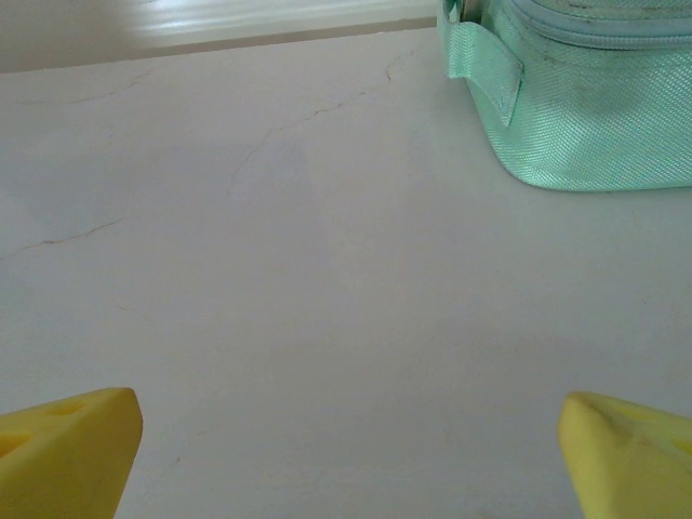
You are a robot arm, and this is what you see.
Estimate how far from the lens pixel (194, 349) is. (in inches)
Maybe 7.4in.
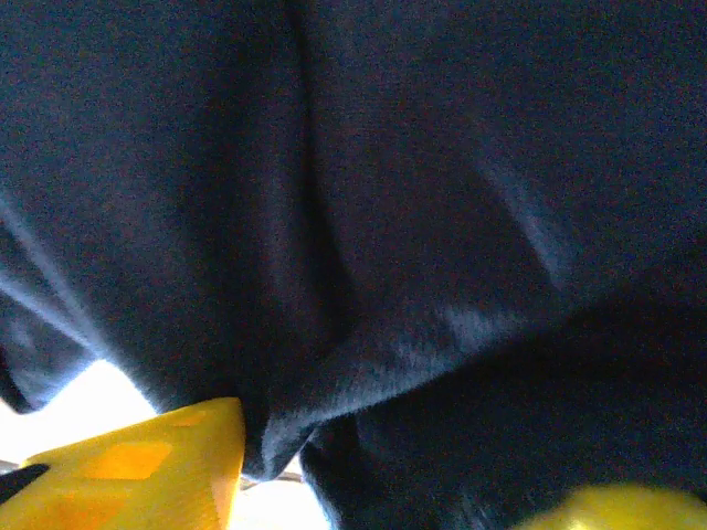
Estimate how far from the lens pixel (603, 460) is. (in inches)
Maybe 2.3in.
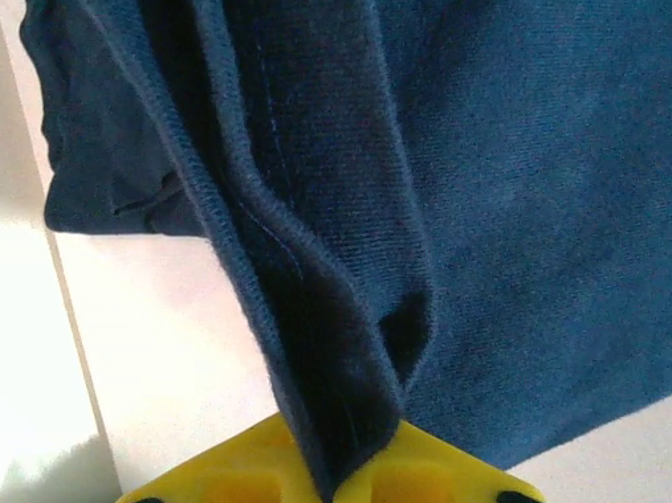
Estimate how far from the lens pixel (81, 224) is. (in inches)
Maybe 15.1in.
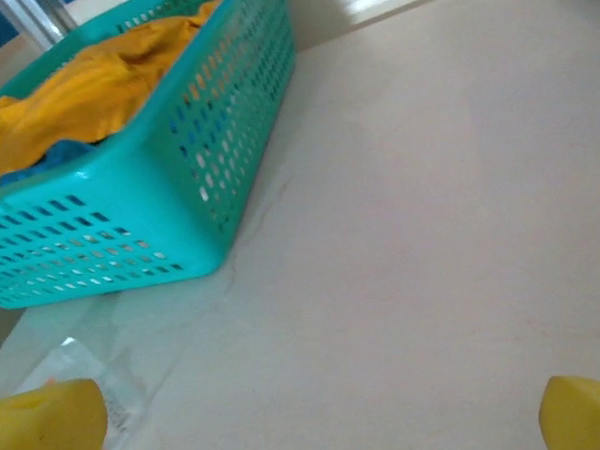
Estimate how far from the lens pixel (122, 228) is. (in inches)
Maybe 8.5in.
